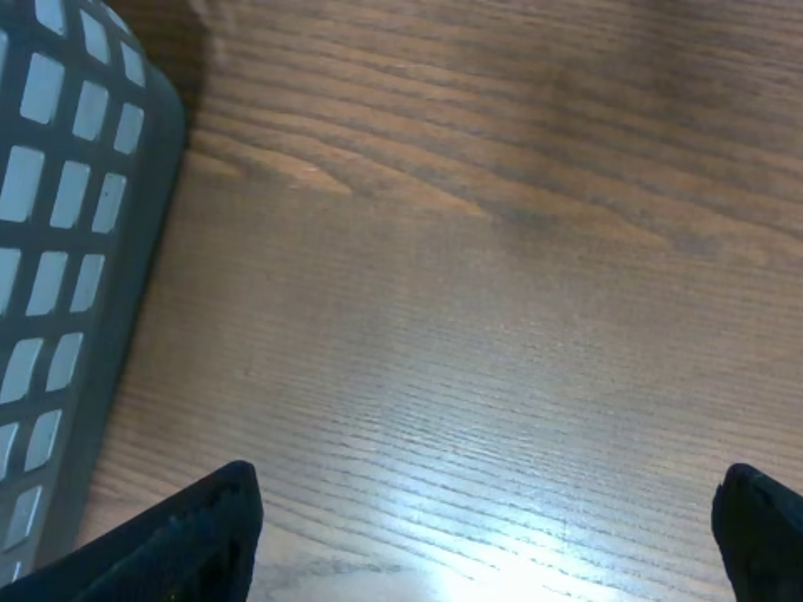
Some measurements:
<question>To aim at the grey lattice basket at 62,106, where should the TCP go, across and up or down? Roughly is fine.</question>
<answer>Left: 16 cm, then up: 5 cm</answer>
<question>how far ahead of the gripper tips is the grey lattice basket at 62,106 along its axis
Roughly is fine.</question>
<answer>14 cm</answer>
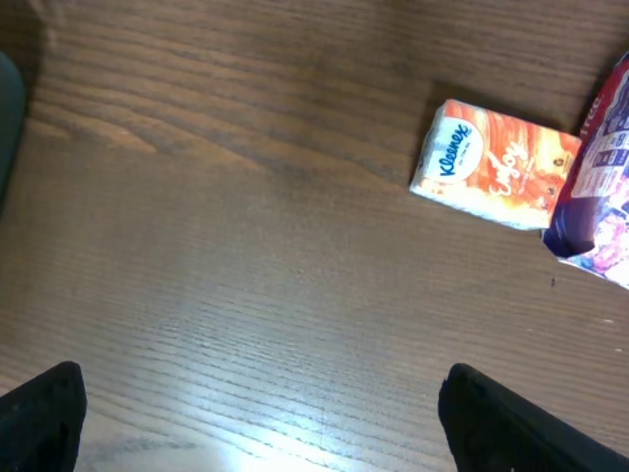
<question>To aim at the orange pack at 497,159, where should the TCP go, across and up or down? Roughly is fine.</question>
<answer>Right: 13 cm, then up: 1 cm</answer>
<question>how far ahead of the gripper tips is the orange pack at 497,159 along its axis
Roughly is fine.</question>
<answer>15 cm</answer>
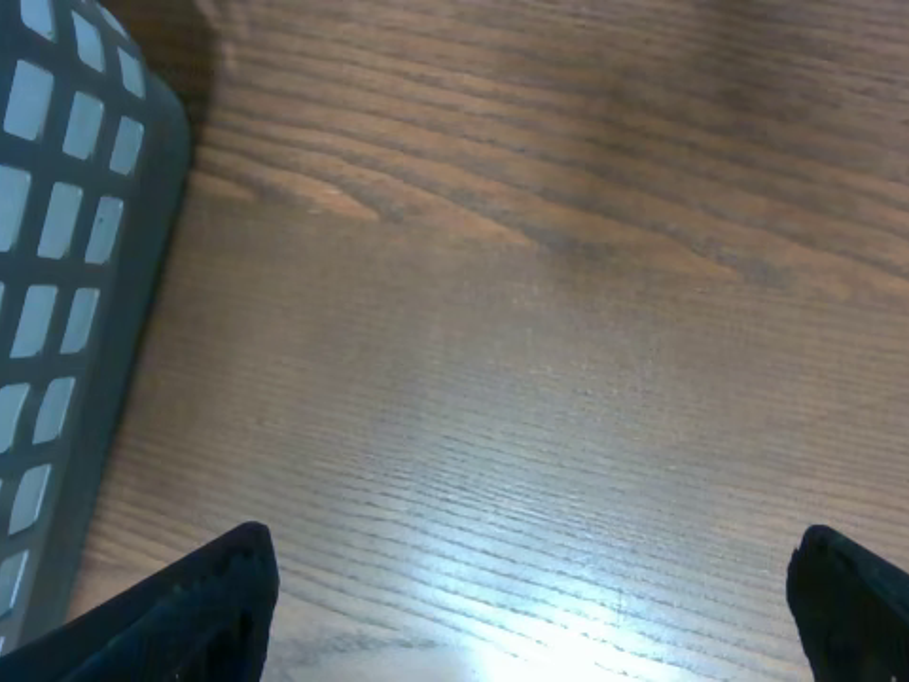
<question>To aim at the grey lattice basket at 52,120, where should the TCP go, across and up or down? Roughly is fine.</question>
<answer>Left: 16 cm, then up: 5 cm</answer>
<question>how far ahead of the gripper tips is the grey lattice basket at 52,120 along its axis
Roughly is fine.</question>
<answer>14 cm</answer>
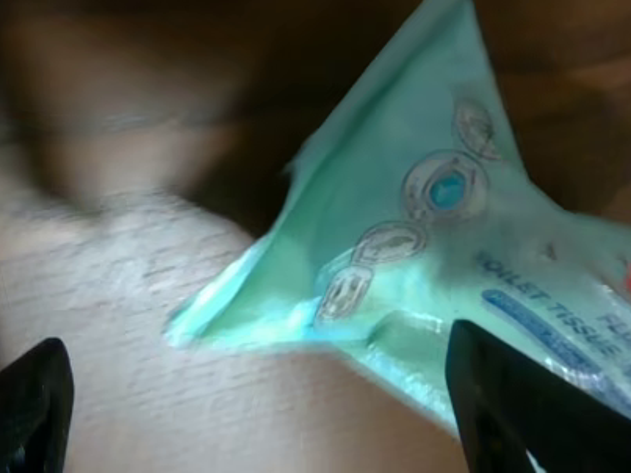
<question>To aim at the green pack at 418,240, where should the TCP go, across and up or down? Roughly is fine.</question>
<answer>Right: 4 cm, then up: 1 cm</answer>
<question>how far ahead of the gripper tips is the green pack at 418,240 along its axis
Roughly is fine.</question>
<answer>4 cm</answer>
